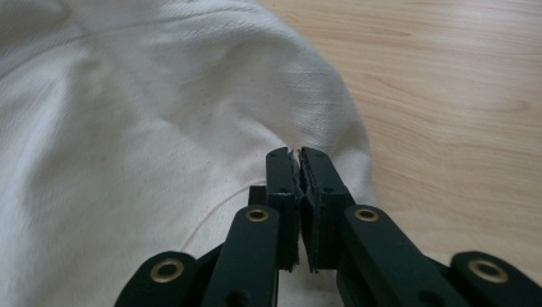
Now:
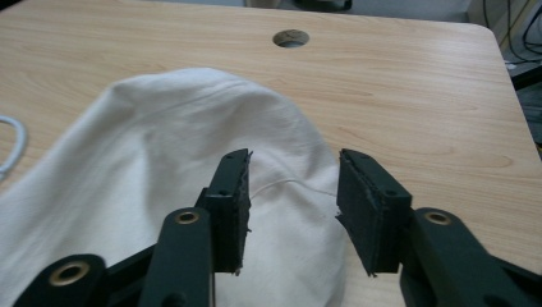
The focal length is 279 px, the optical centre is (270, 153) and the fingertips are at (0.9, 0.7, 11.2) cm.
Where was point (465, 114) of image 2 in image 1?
[538, 60]
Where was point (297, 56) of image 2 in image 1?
out of view
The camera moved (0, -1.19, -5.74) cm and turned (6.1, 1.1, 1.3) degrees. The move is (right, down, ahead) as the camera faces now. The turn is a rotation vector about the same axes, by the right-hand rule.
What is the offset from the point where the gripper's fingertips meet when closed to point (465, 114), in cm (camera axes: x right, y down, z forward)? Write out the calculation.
In image 1: (538, 60)
Lens distortion: small
With the camera's turn undone = (538, 60) rotated by (-6.1, -1.1, -1.3) degrees = (518, 88)
Shift in x = 518 - 465 = 53 px
Pixels from centre = 518 - 270 = 248 px
Depth = (focal length · move right - pixels from centre · move ahead) / shift = (279 · 0 - 248 · (-5.74)) / 53 = (0 - (-1423.52)) / 53 = 1423.52 / 53 = 26.9 cm
Right of the camera ≈ 19.1 cm
Down from the camera ≈ -3.8 cm
From the fingertips = (right, down, depth) - fingertips = (19.1, -3.8, 26.9) - (0.9, 0.7, 11.2) = (18.2, -4.5, 15.7) cm
Would closing now pinch that exact spot? no
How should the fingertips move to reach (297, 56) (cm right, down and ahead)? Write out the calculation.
In image 1: out of view, so can't triangulate
Depth ≈ 34.5 cm
Right of the camera = (x - centre x) · depth / focal length = (297 - 270) · 34.5 / 279 = 3.3 cm
Down from the camera = (y - centre y) · depth / focal length = (56 - 153) · 34.5 / 279 = -12.0 cm
From the fingertips = (right, down, depth) - fingertips = (3.3, -12.0, 34.5) - (0.9, 0.7, 11.2) = (2.4, -12.7, 23.3) cm
Would closing now pinch that exact spot? no
